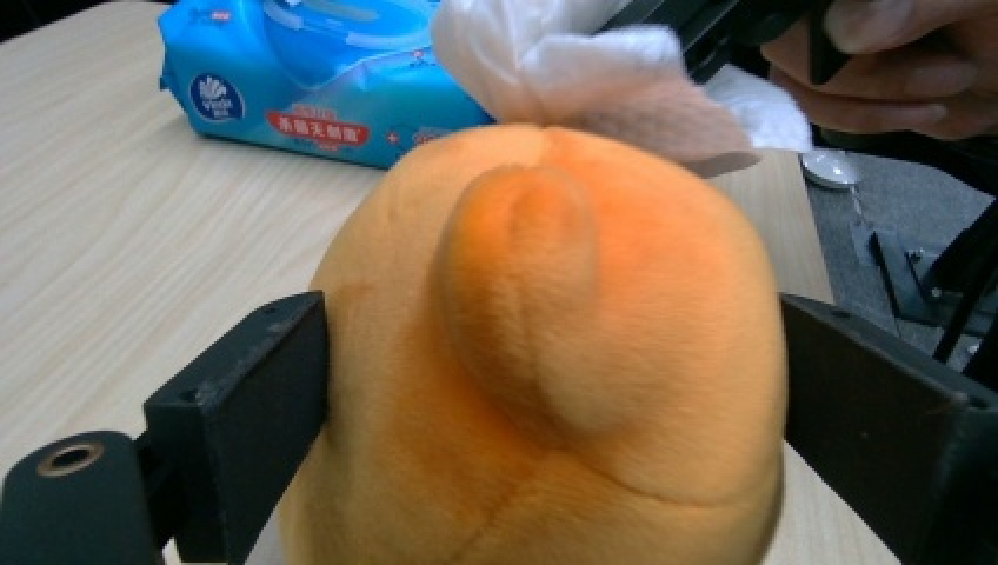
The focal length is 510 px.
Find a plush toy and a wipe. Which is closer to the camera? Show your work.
Plush toy: pixel (551, 431), depth ~ 6.8 cm
Wipe: pixel (549, 74), depth ~ 9.1 cm
Depths: 6.8 < 9.1
Closer to the camera: plush toy
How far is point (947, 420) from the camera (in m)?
0.061
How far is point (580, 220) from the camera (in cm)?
6.8
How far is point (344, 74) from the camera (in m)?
0.262
